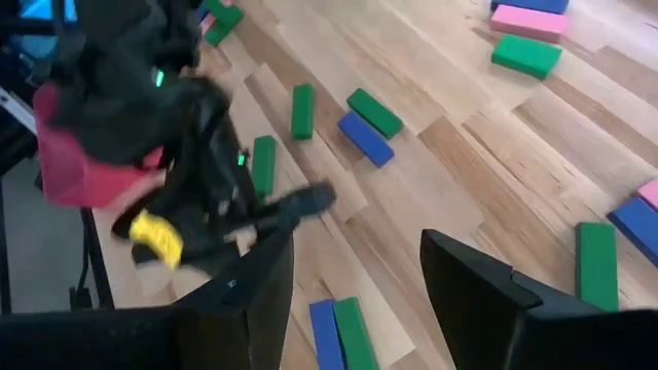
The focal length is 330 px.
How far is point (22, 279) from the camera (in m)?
1.743
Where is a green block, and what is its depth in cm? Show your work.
Pixel: (524, 54)
Edges: (498, 45), (554, 65)
Size in the image = √((554 − 498)² + (65 − 45)²) = 59 px
Real size ≈ 6.0 cm
Depth = focal length × real size ÷ size in the image = 330 × 6.0 ÷ 59 = 33.6 cm
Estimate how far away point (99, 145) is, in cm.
19.2
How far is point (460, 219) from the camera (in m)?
0.334
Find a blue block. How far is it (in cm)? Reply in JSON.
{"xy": [371, 143], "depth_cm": 37.9}
